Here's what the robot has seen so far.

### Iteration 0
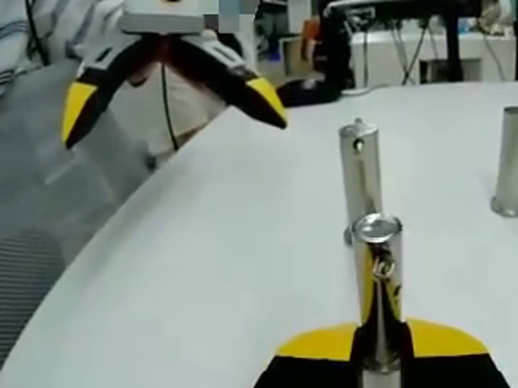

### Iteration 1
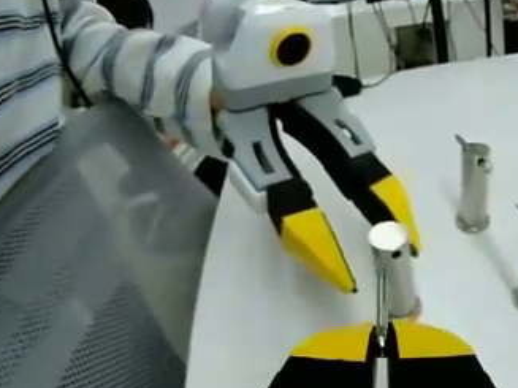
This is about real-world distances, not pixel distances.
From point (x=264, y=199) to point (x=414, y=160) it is 19.5 centimeters.
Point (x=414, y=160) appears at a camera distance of 30.4 centimeters.
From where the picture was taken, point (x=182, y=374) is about 23.7 centimeters away.
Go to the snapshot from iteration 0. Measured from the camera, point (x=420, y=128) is 31.8 centimeters away.
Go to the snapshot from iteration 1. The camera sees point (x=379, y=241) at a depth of 15.0 centimeters.
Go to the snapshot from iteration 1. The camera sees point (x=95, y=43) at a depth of 31.0 centimeters.
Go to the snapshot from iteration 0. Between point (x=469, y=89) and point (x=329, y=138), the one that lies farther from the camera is point (x=469, y=89).
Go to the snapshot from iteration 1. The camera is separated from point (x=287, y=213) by 17.1 centimeters.
